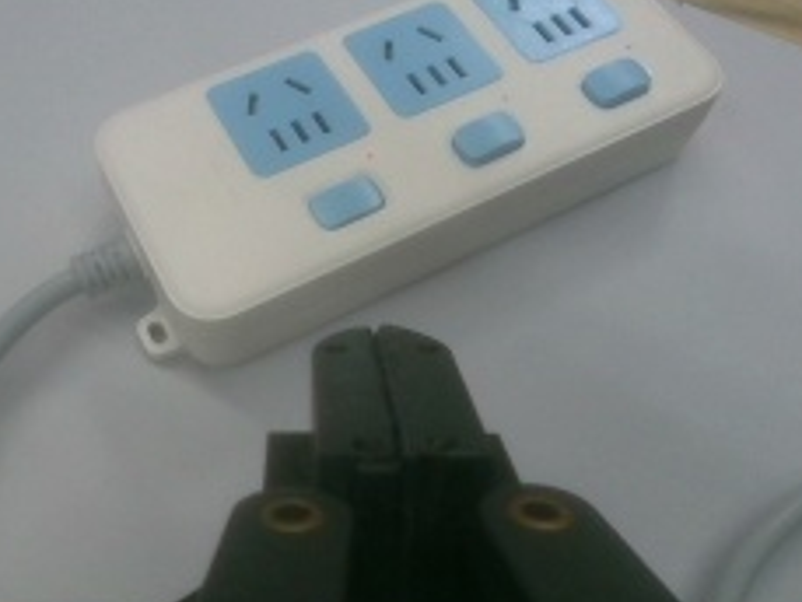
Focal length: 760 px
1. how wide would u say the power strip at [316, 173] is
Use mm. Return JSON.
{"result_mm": 73}
